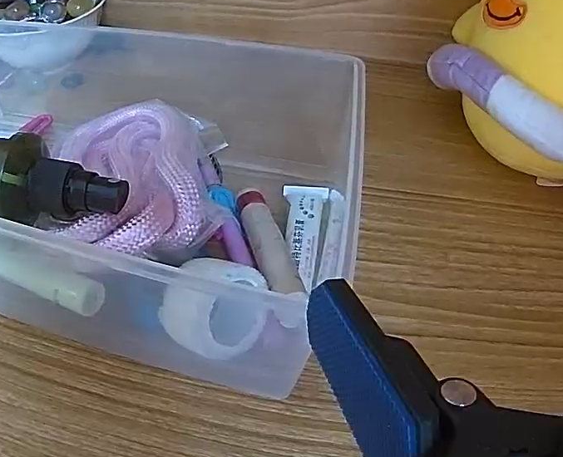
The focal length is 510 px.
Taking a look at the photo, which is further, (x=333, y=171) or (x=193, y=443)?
(x=333, y=171)

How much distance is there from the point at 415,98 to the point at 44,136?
0.883ft

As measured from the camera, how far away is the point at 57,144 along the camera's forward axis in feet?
0.985

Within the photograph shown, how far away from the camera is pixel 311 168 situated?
1.001ft

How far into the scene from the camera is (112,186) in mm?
185

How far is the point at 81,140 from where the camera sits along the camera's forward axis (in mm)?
246

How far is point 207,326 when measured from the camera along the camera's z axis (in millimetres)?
170

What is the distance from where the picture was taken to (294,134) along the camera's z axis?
0.294 m

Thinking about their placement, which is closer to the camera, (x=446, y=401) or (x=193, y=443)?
(x=446, y=401)

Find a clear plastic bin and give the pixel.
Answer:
[347,134]

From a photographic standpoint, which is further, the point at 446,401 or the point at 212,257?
the point at 212,257

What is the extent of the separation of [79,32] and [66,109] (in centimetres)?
6.1

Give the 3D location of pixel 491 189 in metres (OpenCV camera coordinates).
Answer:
(0.137, -0.020, 0.311)

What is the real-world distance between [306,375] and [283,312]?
0.072m

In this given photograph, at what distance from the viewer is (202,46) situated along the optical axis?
0.858 feet

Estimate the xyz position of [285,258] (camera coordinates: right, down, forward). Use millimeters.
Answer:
(2, 13, 223)

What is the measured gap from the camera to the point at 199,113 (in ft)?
0.960

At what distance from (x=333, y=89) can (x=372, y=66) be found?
0.509 feet
